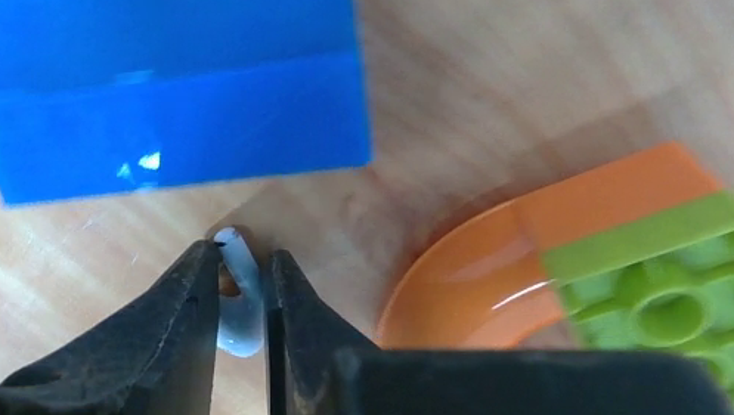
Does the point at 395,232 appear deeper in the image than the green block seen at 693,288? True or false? true
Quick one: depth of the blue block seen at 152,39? 89mm
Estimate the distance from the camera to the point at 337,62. 93mm
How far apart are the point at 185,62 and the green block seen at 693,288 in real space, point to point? 92mm
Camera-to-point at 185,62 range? 91mm
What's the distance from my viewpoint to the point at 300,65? 92mm
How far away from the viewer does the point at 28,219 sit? 140mm
